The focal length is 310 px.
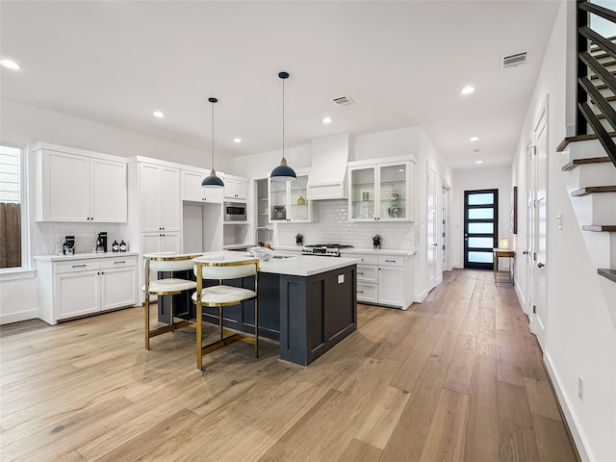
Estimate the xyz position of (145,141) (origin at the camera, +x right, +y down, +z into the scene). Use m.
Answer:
(-2.90, -1.61, 5.52)

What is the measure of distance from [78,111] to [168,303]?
10.0 ft

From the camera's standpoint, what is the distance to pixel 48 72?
3.31m

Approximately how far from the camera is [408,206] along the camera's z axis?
492cm

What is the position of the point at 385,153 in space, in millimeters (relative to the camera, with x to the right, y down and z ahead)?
(1340, -1340, 5348)

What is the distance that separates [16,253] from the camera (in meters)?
4.23

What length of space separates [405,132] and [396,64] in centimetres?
213

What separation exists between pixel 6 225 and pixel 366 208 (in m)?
5.20

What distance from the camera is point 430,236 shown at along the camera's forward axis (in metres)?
5.88

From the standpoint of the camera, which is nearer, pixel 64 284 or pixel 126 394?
pixel 126 394

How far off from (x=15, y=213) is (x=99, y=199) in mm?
977

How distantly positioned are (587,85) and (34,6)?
3.79 meters

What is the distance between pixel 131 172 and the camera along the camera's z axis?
4.96 meters

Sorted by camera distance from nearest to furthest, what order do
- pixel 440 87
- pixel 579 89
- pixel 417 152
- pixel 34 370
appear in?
pixel 579 89 < pixel 34 370 < pixel 440 87 < pixel 417 152

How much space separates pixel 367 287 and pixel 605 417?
362 centimetres

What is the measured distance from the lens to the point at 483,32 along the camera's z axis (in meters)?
2.63

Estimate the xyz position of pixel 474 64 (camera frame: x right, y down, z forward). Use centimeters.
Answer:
(167, -168, 312)

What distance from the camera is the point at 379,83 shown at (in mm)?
3557

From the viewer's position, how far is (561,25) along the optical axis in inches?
90.4

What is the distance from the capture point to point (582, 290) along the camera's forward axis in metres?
1.81

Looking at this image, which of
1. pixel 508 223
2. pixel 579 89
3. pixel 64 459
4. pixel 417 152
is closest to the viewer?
pixel 64 459

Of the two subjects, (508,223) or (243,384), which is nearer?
(243,384)

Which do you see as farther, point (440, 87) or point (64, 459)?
point (440, 87)
